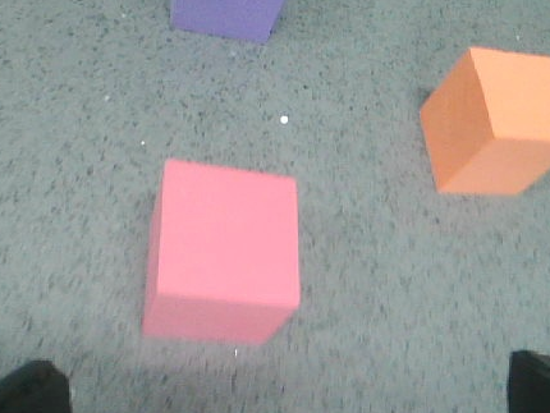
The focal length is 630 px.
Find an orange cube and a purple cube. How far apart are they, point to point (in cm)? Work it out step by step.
Orange cube: pixel (499, 124), depth ≈ 34.2 cm
Purple cube: pixel (238, 8), depth ≈ 36.9 cm
Difference in the image plane ≈ 16.2 cm
Depth difference = 36.9 - 34.2 = 2.7 cm
Straight-line distance = √(difference in the image plane² + depth difference²) = √(16.2² + 2.7²) = 16.4 cm
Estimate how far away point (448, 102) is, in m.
0.380
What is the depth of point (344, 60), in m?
0.413
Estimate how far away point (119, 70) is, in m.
0.355
